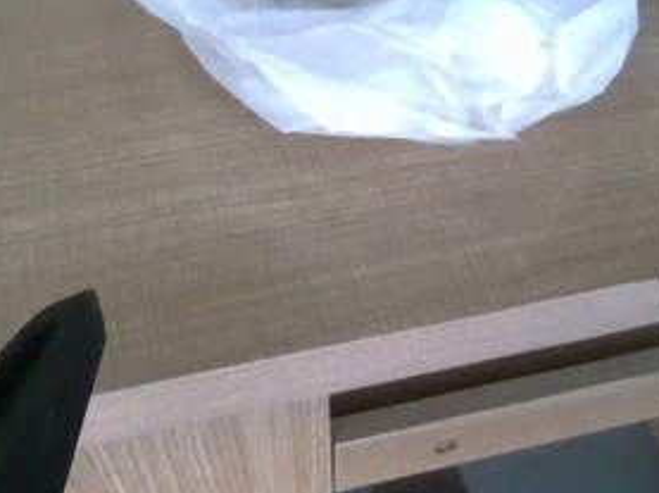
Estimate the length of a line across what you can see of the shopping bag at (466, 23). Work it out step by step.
True span ≈ 18.1 cm
Opposite edges: (165, 23), (638, 23)
Apparent span = 638 − 165 = 473 px
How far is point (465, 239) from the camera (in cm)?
29.0
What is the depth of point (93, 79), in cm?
34.5
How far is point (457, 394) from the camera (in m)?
0.356
